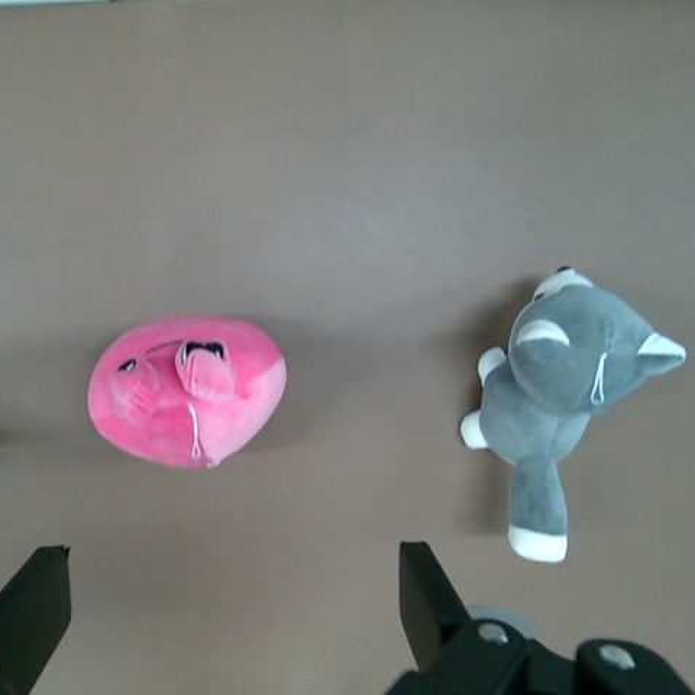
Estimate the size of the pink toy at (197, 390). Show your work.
Real size ~ 17.0 cm
Edge pixels: (94, 372), (275, 405)
Size in the image = sqrt((275 - 94)**2 + (405 - 372)**2) = 184 px
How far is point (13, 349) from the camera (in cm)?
62.0
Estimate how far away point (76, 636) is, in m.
0.662
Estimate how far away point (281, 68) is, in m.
0.583
